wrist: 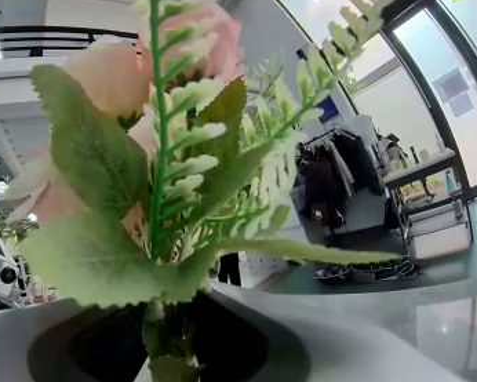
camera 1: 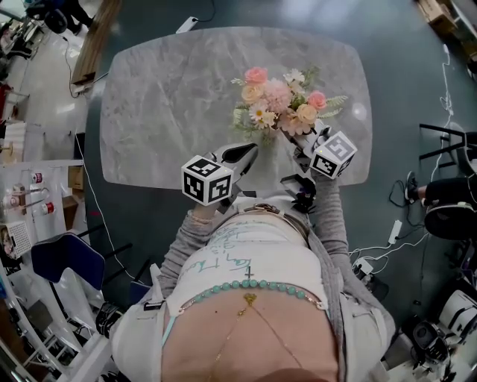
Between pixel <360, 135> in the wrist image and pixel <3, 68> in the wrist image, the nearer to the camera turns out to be pixel <3, 68> in the wrist image.
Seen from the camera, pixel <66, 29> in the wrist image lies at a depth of 157 cm.
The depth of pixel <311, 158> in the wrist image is 255 cm.
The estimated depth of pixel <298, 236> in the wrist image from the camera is 292 cm.
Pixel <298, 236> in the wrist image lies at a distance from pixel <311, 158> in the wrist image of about 107 cm.
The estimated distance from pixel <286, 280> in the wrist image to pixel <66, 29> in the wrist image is 423 cm.
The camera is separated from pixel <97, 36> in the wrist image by 183 cm.
